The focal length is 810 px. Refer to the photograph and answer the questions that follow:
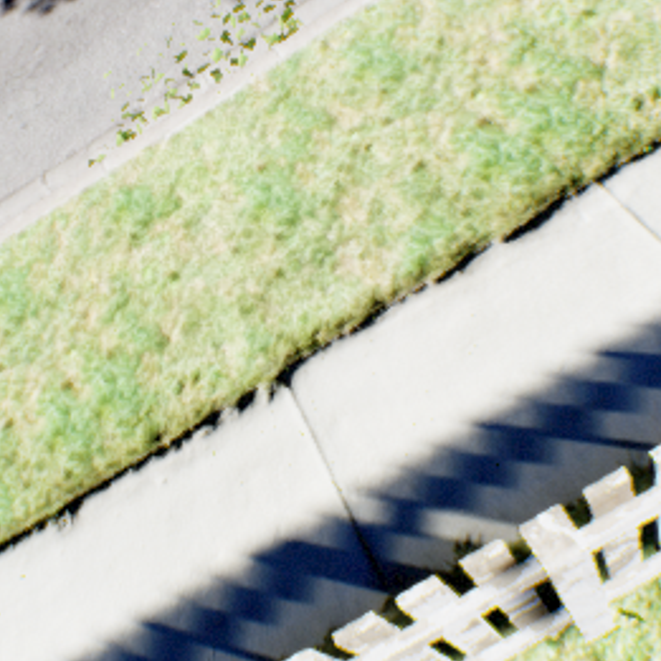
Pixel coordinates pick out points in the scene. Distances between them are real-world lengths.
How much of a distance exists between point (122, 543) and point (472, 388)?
1.80 metres

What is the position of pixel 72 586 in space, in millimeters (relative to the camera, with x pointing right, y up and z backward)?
(-1255, -1203, -3920)

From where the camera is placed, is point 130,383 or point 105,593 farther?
point 130,383

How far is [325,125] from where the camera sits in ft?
15.3

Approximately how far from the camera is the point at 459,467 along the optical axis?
3612 millimetres

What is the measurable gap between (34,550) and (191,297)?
151 centimetres

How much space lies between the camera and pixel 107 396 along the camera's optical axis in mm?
4317

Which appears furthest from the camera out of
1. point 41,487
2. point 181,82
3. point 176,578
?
point 181,82

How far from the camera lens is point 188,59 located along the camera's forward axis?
5.48 metres

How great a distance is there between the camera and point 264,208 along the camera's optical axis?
14.9ft

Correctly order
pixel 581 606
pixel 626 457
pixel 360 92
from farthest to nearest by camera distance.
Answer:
pixel 360 92 → pixel 626 457 → pixel 581 606

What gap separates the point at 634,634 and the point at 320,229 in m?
2.26

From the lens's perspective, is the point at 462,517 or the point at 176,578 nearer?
the point at 462,517

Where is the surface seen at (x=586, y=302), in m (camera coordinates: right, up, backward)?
(1.09, 0.15, -3.75)

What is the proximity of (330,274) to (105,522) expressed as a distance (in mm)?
1666

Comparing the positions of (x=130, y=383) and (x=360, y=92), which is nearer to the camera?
(x=130, y=383)

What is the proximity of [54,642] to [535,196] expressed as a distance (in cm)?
310

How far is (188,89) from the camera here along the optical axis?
535cm

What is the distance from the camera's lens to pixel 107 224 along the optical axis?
4.87 meters

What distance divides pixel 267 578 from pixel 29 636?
1.22 m

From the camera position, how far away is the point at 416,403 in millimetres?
3786

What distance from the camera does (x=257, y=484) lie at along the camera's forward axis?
12.6ft

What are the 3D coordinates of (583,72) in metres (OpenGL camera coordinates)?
(1.28, 1.35, -4.25)
